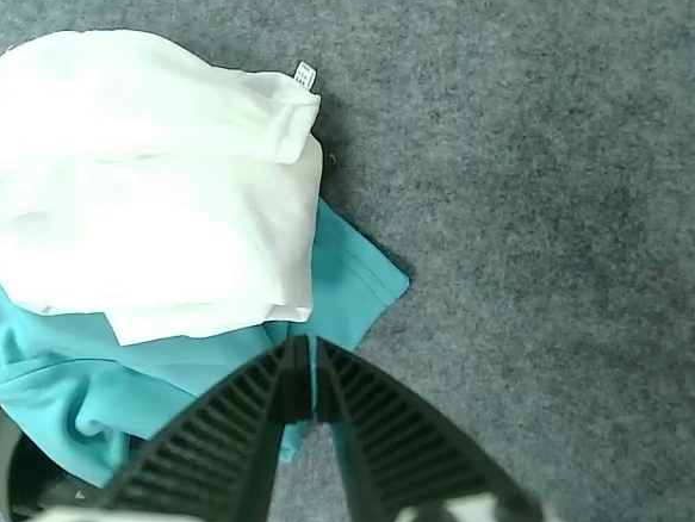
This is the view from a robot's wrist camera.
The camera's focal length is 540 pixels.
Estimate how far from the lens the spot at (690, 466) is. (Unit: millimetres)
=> 274 mm
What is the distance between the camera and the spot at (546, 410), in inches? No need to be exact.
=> 11 in
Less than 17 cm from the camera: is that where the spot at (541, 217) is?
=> nope
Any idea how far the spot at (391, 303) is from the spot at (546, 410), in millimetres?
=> 93 mm
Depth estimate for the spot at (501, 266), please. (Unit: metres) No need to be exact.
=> 0.27 m
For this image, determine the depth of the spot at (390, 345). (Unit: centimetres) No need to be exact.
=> 27 cm
